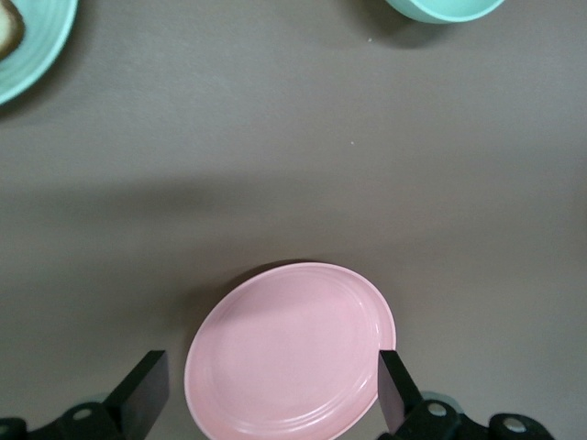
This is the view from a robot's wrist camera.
the blue plate at pixel (48, 18) ahead of fingertips along the gripper's axis (meters):
0.07
the pink plate at pixel (282, 364) ahead of fingertips along the gripper's axis (meters):
0.17
the blue plate at pixel (48, 18) lateral offset from the gripper axis (meters):
left: 0.14
wrist frame vert delta from the tool axis to the pink plate at pixel (282, 364) (meters):
down: 0.09
